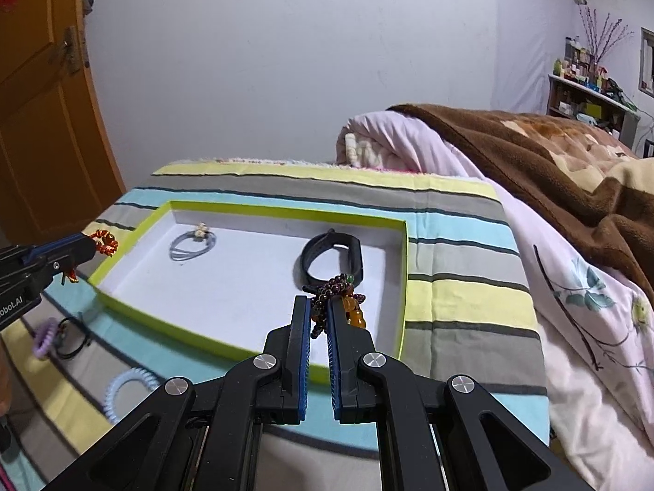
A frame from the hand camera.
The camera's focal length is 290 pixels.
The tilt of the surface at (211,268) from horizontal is 0°.
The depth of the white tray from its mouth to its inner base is 29 mm.
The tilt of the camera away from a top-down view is 49°.
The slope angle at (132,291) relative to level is 2°.
